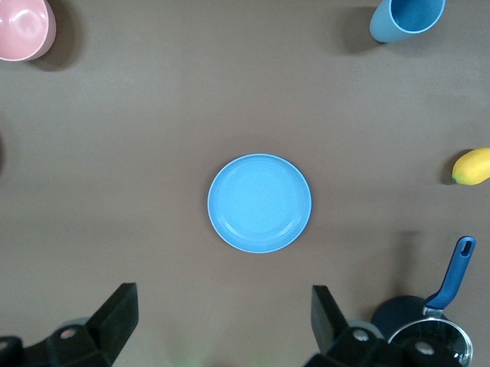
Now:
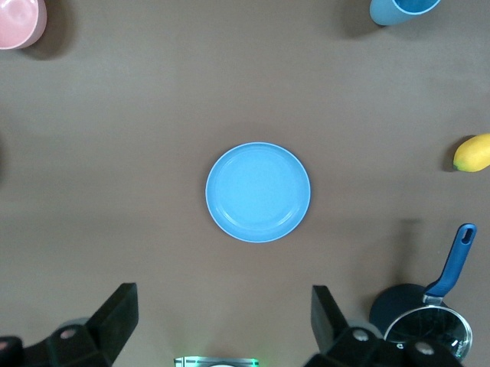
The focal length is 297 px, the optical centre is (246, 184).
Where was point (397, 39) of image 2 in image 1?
[396, 55]
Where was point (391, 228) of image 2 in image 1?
[391, 240]
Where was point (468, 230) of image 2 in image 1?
[467, 243]
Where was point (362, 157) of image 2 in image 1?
[362, 170]
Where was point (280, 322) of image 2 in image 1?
[280, 333]
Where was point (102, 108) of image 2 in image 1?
[106, 118]
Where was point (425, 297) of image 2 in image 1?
[425, 309]
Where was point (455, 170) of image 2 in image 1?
[454, 183]
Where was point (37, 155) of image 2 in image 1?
[41, 164]
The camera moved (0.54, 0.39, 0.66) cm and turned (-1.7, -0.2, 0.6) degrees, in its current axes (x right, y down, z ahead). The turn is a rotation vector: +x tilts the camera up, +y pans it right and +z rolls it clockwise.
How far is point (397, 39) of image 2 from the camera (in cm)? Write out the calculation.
Match in image 1: (396, 55)
Lens distortion: small
Corrected for the turn = (396, 55) rotated by (1.7, 0.2, -0.6) degrees = (398, 43)
Disparity in y = 43 - 39 = 4 px, too small to triangulate
Estimated depth: about 51.9 cm
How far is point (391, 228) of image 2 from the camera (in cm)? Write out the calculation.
Match in image 1: (391, 240)
Lens distortion: small
Corrected for the turn = (391, 240) rotated by (1.7, 0.2, -0.6) degrees = (392, 229)
Disparity in x = 392 - 391 = 1 px, too small to triangulate
Estimated depth: about 60.6 cm
